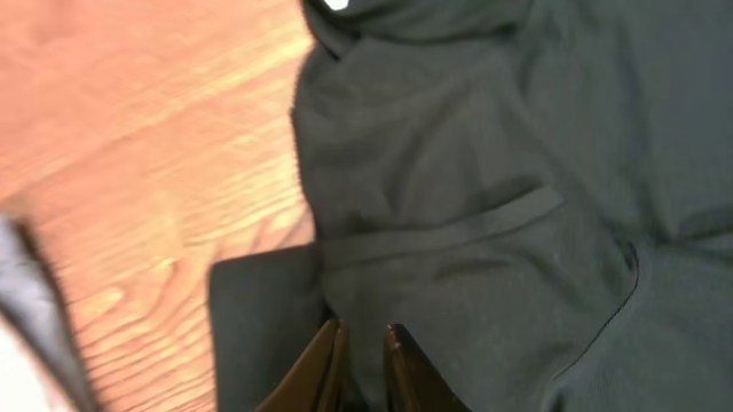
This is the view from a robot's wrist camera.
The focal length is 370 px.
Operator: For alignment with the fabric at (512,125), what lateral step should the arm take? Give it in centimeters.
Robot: Approximately 8.9 cm to the right.
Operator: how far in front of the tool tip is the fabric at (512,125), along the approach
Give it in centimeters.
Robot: The fabric at (512,125) is 15.5 cm ahead.
